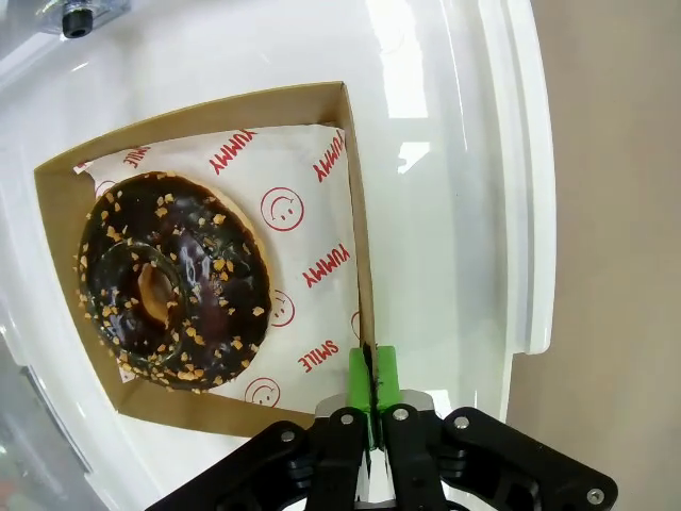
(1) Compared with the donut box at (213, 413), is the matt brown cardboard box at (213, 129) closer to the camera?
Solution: yes
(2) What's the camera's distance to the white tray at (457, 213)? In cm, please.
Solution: around 14 centimetres
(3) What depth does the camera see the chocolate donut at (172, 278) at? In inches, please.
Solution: around 5 inches
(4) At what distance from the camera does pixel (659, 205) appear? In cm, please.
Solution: around 14 centimetres
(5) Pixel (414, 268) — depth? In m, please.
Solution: around 0.15 metres
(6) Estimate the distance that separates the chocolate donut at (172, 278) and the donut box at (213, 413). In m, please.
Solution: around 0.08 metres
